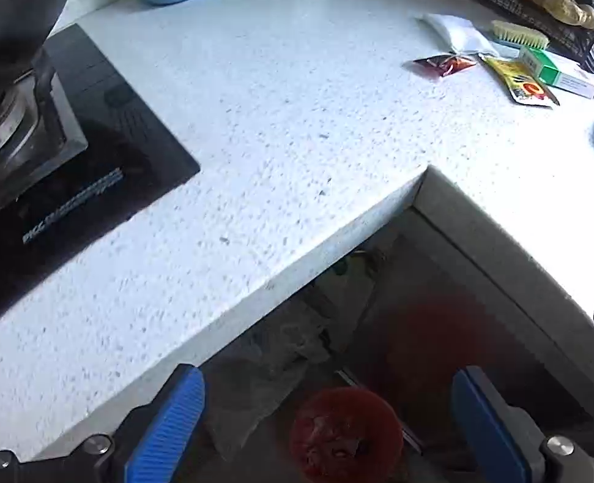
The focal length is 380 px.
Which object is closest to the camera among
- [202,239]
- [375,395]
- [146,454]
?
[146,454]

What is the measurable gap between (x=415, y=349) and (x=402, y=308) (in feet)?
0.304

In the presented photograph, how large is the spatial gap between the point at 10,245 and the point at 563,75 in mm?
596

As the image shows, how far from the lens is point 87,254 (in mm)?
224

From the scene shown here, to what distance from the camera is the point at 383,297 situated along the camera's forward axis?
0.474 meters

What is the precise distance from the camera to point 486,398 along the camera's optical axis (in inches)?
3.31

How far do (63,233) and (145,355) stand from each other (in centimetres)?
11.2

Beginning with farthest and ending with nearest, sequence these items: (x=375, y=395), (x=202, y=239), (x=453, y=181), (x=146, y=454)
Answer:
1. (x=375, y=395)
2. (x=453, y=181)
3. (x=202, y=239)
4. (x=146, y=454)

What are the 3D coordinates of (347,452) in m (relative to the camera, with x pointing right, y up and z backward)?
(0.109, -0.483, -0.756)

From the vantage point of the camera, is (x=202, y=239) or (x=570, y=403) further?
(x=570, y=403)

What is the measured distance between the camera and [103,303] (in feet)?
0.679

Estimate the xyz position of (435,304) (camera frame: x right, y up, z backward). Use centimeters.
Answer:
(15.0, -6.8, -38.2)

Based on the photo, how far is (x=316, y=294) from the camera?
2.214 feet

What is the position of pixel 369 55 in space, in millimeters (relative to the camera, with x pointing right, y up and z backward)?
(73, 198, -356)

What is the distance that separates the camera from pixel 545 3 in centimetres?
37.9

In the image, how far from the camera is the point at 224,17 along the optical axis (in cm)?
40.5

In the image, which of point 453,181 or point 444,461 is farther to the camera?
point 444,461

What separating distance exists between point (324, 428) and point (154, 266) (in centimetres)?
71.0

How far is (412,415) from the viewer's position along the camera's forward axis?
69.3cm

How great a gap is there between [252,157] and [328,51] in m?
0.175

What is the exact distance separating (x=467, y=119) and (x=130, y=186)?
0.947 ft

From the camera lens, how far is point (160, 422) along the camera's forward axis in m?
0.081

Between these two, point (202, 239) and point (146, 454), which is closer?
point (146, 454)
